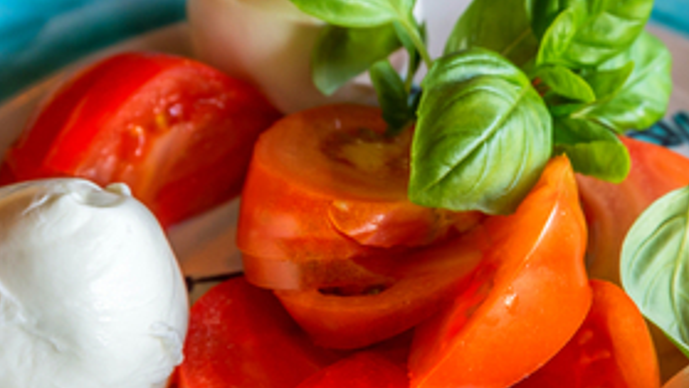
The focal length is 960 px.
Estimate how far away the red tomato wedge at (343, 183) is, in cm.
17.7
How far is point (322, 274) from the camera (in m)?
0.179
